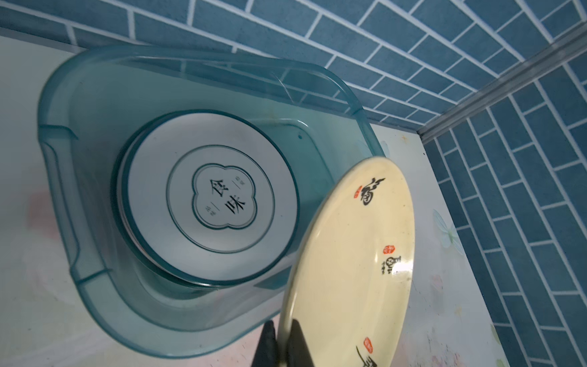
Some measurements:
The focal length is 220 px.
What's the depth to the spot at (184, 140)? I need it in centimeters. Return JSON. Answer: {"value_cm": 22.7}
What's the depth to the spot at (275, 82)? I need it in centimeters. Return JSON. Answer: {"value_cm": 37.0}
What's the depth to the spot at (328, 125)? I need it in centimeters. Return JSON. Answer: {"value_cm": 44.0}
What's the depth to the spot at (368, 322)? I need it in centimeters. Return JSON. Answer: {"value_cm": 16.1}
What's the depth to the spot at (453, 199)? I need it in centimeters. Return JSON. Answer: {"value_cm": 63.4}
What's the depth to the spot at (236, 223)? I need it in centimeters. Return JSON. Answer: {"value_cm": 22.7}
